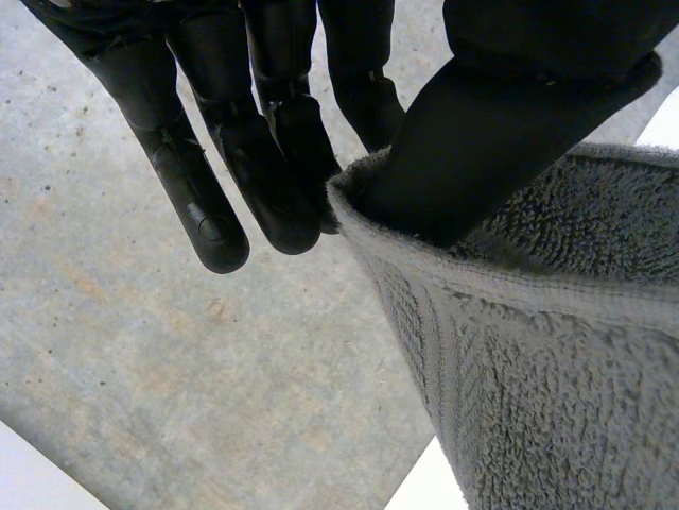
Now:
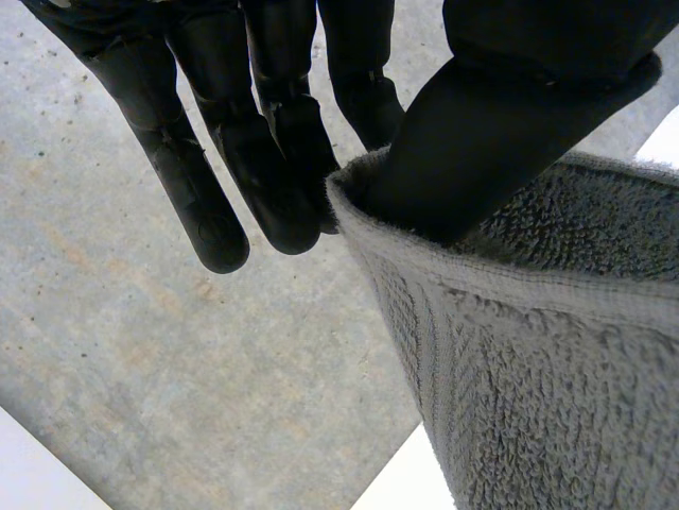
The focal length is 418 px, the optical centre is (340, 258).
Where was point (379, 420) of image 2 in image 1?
[399, 427]
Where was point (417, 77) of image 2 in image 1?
[411, 82]
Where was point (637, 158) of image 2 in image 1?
[636, 143]
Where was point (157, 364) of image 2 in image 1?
[175, 387]
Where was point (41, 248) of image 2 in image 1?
[54, 280]
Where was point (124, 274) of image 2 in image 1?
[137, 300]
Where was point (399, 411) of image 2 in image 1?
[419, 416]
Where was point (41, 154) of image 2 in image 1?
[48, 188]
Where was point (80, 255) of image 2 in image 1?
[92, 284]
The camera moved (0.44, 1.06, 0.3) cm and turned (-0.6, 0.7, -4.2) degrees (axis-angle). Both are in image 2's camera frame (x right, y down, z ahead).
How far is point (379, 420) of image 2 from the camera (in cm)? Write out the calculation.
Match in image 1: (399, 427)
Lens distortion: small
Corrected for the turn = (399, 427) rotated by (0.6, -0.7, 4.2) degrees = (381, 425)
Parallax in y = 425 - 420 = 5 px, too small to triangulate
Depth ≈ 68.5 cm
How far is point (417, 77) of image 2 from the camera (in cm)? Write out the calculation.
Match in image 1: (411, 82)
Lens distortion: small
Corrected for the turn = (411, 82) rotated by (0.6, -0.7, 4.2) degrees = (419, 83)
Parallax in y = 83 - 77 = 6 px, too small to triangulate
Depth ≈ 77.0 cm
